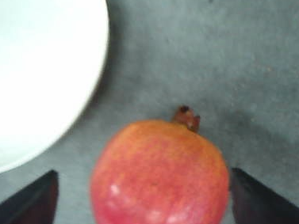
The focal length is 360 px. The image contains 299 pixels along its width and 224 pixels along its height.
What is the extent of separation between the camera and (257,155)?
0.755ft

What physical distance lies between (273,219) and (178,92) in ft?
0.534

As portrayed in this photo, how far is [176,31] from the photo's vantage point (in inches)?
10.10

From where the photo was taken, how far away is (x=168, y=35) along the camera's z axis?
0.258m

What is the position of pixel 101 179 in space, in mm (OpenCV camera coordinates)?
(-25, 34, 184)

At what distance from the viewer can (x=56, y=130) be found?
24.7 centimetres

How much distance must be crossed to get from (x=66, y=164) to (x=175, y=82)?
0.100 meters

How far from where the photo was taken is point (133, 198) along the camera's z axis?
0.563 feet

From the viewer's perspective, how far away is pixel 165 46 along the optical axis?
257mm

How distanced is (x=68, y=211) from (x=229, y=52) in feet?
0.517

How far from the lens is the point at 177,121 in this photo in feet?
0.683

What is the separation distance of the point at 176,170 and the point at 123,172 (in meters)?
0.025

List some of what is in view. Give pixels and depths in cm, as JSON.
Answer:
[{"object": "pomegranate", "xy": [160, 190], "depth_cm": 17.0}]

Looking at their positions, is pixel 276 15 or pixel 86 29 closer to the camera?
pixel 276 15

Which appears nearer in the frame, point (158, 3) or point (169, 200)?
point (169, 200)

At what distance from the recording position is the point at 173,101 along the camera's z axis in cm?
24.9

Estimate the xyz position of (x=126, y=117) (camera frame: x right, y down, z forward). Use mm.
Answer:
(-17, 4, 257)

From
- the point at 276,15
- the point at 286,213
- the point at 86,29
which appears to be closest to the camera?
the point at 286,213
